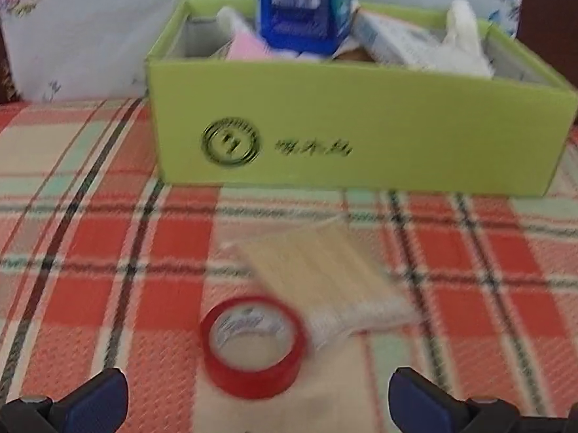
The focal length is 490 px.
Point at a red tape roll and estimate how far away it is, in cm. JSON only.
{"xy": [239, 316], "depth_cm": 21.9}
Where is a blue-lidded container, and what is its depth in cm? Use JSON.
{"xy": [305, 0], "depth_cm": 27.9}
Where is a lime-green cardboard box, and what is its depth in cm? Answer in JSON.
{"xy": [330, 124], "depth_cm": 28.2}
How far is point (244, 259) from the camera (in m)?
0.27
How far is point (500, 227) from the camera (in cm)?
29.5
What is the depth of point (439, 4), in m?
0.37
